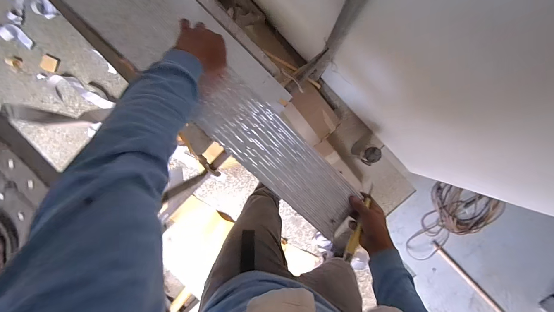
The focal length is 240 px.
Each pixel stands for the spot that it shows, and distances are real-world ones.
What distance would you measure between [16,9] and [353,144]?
6.303 ft

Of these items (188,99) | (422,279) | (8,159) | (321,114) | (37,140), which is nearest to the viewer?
(188,99)

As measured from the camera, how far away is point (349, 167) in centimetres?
121.7

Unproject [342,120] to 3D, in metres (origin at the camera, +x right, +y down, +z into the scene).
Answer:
(0.334, -0.184, 1.211)

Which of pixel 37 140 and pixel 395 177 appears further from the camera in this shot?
pixel 395 177

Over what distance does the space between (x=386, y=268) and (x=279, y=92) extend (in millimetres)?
555

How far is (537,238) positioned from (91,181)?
179.8 centimetres

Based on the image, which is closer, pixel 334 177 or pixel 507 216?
pixel 334 177

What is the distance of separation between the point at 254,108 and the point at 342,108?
781 mm

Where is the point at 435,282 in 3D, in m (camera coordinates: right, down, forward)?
(0.829, 0.659, 1.231)

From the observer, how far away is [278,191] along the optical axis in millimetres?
550

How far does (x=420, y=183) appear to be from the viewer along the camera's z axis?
1.18 meters

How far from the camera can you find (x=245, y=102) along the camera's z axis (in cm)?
53.1

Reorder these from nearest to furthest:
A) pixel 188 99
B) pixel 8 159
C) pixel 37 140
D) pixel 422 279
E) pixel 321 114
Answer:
pixel 188 99 < pixel 8 159 < pixel 37 140 < pixel 321 114 < pixel 422 279

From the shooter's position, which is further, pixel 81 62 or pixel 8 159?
pixel 81 62

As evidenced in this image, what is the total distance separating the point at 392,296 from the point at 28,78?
6.381 feet

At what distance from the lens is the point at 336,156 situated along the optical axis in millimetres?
1156

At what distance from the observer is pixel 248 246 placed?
1.858ft

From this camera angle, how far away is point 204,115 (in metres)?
0.51

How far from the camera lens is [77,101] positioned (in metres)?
1.30

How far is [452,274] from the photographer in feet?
4.02

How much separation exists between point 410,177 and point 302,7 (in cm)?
93.1

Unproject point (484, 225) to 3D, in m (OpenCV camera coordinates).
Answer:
(1.046, 0.351, 1.189)
